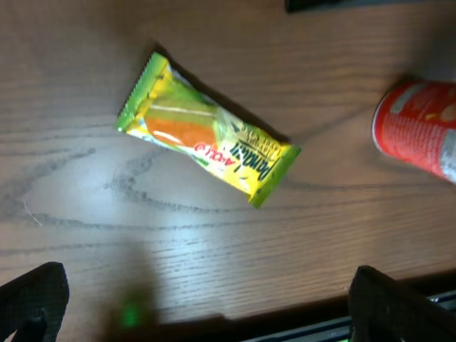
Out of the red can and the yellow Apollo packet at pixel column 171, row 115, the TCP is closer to the yellow Apollo packet.
